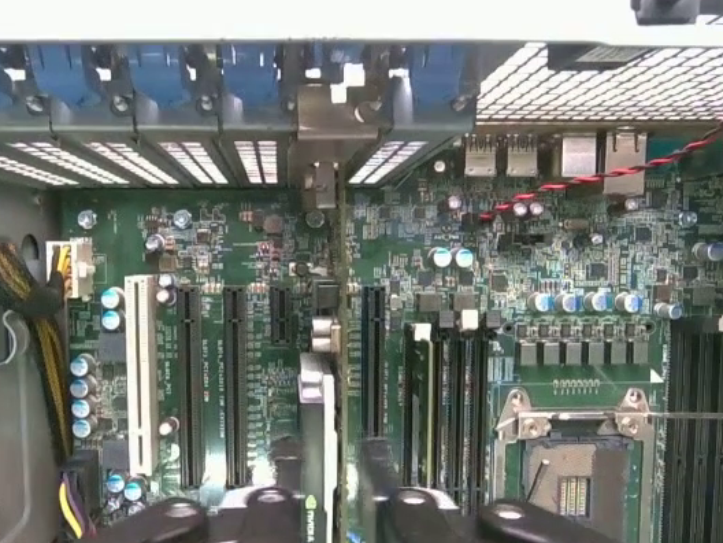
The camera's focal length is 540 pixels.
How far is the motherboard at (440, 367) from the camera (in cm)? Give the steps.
Actual size ≈ 27.3 cm
Opposite edges: (73, 411), (670, 340)
Apparent size = √((670 − 73)² + (411 − 340)²) = 601 px
Distance from the camera = focal length × actual size ÷ apparent size = 540 × 27.3 ÷ 601 = 24.5 cm
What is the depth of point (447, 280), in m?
0.24
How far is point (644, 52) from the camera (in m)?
0.10
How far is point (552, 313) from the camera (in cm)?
24.5
